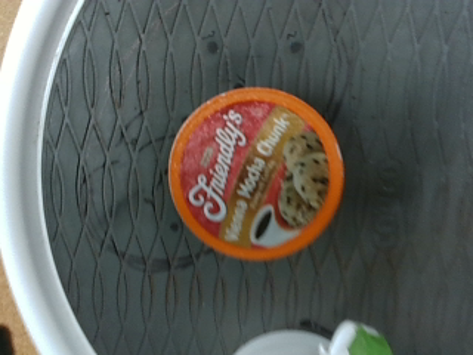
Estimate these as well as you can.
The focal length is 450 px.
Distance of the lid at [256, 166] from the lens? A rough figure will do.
13 cm
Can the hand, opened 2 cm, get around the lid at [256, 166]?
no
